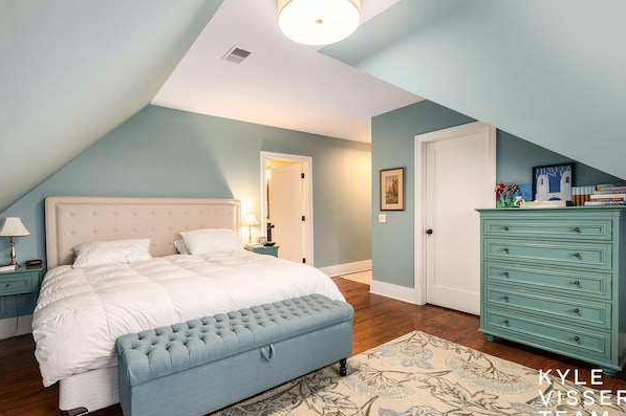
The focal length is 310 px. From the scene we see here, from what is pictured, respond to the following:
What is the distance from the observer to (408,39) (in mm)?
2170

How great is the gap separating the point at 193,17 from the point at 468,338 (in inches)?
132

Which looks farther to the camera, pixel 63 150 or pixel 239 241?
pixel 239 241

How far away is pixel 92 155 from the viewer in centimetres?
356

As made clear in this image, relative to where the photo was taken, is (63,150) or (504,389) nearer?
(504,389)

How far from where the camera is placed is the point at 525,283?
262 centimetres

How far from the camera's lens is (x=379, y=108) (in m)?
4.12

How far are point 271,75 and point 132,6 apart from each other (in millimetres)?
2126

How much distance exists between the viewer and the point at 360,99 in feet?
12.3

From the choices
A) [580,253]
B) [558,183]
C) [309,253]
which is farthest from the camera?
[309,253]

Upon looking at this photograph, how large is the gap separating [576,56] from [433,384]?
2.08m

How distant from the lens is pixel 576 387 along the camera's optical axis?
212 centimetres

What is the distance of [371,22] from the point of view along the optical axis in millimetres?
2134

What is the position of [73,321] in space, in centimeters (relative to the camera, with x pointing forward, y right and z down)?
(170, -132, 63)

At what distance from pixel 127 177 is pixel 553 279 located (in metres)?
4.43

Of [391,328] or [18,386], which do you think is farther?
[391,328]

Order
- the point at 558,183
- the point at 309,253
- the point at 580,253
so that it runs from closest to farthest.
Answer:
1. the point at 580,253
2. the point at 558,183
3. the point at 309,253

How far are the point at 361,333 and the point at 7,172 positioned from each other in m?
2.97

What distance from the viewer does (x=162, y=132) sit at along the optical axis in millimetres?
4018

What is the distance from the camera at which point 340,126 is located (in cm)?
506

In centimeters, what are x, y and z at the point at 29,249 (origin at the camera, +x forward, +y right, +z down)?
(320, -295, 44)

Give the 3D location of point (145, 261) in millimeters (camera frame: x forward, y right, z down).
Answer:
(3230, -1754, 561)

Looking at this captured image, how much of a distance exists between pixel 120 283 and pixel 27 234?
4.78 feet
